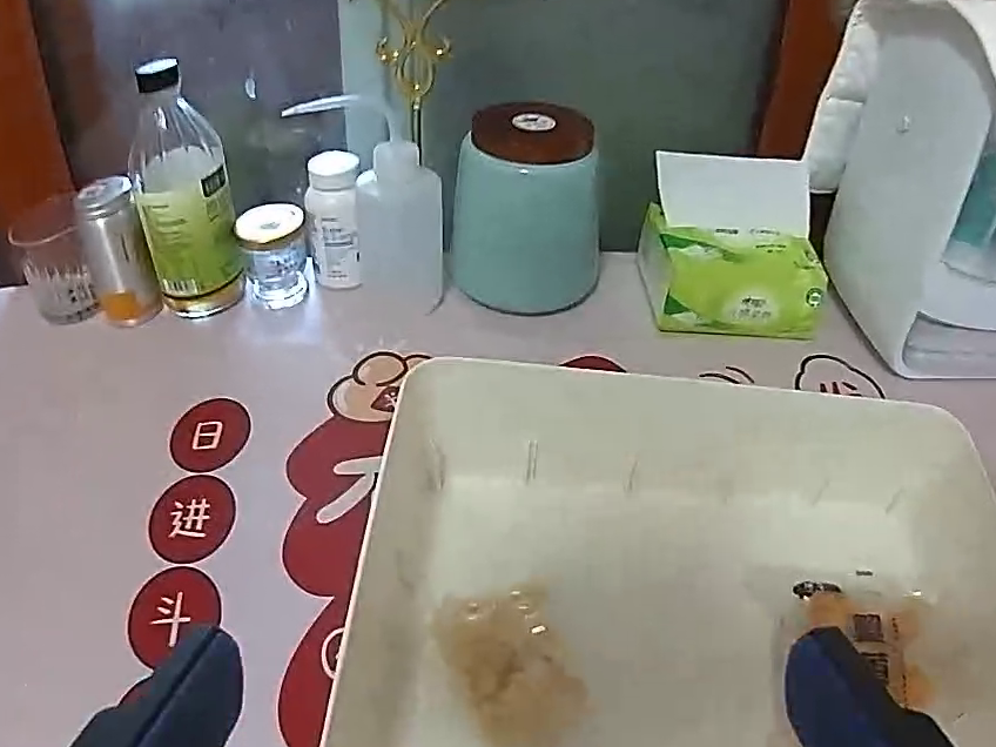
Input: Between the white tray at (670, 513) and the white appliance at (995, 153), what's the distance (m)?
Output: About 0.333 m, straight-line.
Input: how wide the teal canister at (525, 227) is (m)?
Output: Just about 0.100 m.
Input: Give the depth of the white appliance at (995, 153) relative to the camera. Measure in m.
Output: Approximately 0.375 m.
